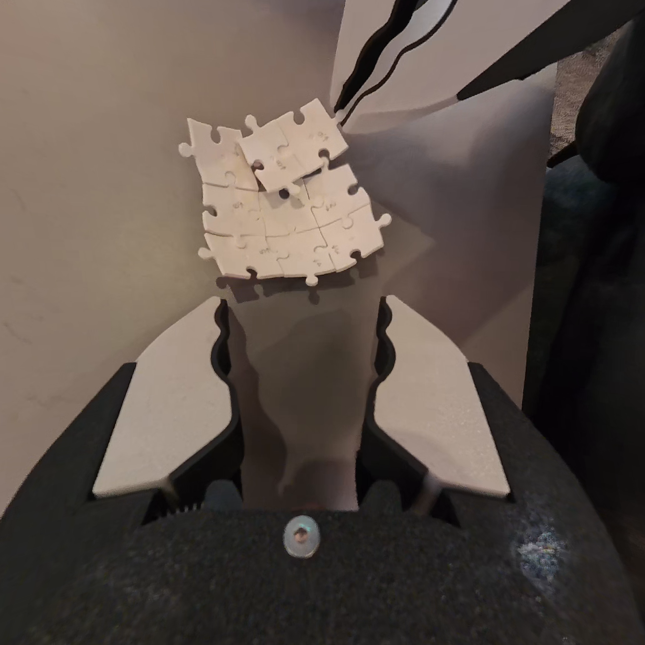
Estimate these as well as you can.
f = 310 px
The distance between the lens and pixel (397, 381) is 0.084 meters.
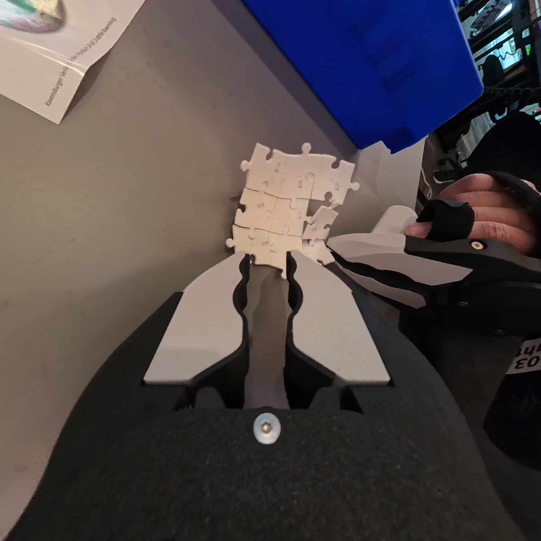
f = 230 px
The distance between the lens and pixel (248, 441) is 0.047 meters.
